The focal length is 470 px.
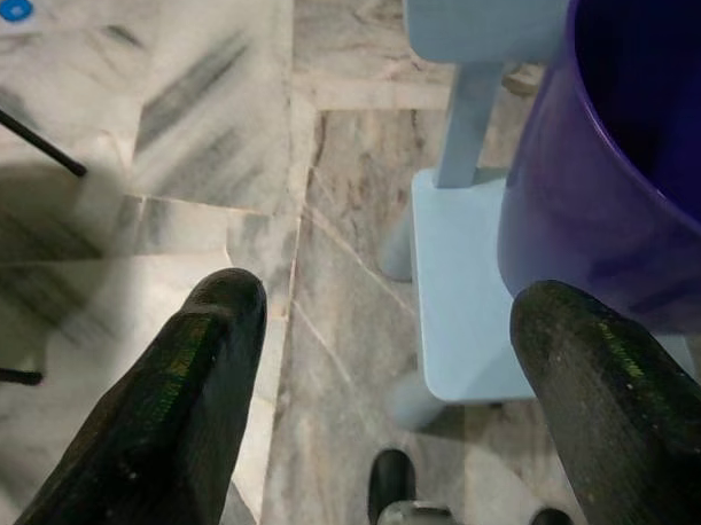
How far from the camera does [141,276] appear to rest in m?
0.83

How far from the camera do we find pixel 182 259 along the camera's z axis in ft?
2.72

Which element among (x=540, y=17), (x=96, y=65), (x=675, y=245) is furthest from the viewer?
(x=96, y=65)

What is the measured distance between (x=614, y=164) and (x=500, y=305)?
0.30m

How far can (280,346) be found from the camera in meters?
0.76

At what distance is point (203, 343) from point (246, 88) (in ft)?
3.22

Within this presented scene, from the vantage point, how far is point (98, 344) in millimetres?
800

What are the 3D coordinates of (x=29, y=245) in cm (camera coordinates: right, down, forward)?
(-58.9, -3.1, 86.6)

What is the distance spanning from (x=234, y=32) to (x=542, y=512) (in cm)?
106.3

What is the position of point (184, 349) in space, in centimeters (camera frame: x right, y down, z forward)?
(-2.4, 1.2, 6.7)

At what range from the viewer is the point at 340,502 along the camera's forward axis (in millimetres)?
676

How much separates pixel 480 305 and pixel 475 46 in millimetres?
262

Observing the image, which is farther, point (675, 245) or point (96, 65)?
point (96, 65)

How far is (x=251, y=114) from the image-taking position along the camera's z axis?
93.5cm

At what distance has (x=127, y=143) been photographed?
3.009 feet

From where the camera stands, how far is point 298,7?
103.6 centimetres

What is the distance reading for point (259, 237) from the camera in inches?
32.97

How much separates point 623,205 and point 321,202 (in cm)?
65.8

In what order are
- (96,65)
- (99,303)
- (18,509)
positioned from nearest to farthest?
1. (18,509)
2. (99,303)
3. (96,65)

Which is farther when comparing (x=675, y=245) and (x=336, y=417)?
(x=336, y=417)

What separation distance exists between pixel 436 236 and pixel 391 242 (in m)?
0.22

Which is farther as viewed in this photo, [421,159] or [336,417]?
[421,159]

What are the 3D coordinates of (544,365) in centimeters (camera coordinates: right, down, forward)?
(3.6, 1.9, 8.5)
